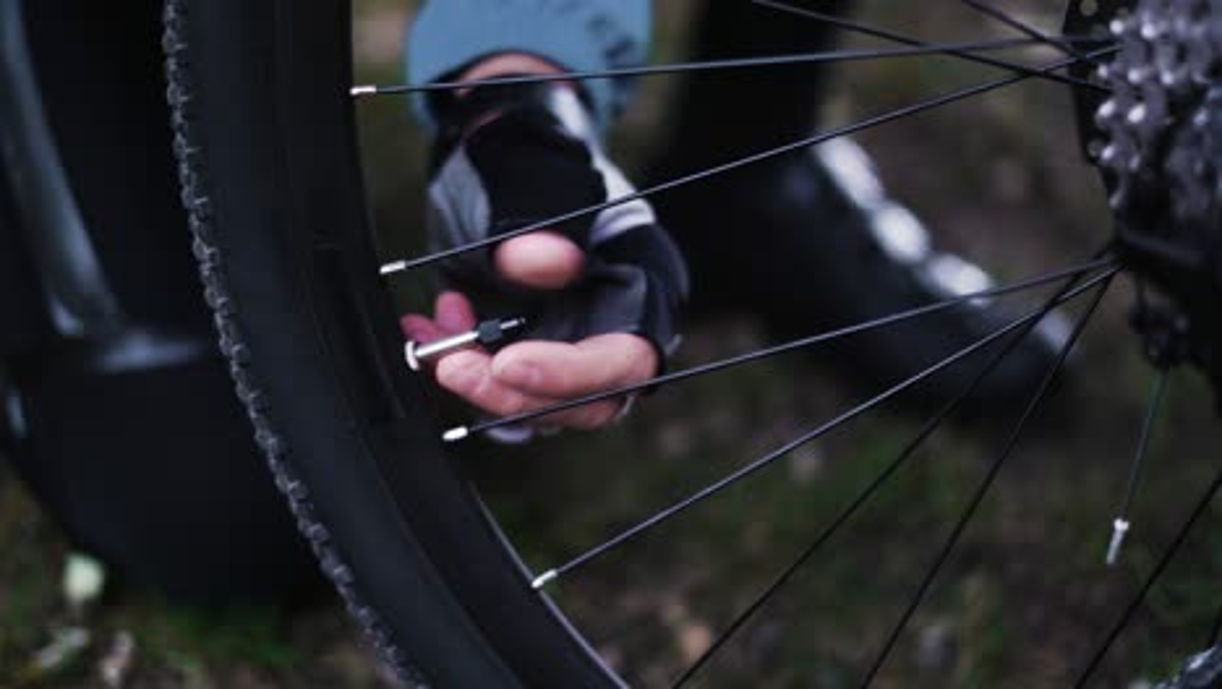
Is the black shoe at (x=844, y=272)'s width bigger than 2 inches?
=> Yes
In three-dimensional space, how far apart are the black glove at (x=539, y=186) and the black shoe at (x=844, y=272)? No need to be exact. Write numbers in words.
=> Eighteen inches
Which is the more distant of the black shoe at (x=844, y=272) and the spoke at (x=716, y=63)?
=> The black shoe
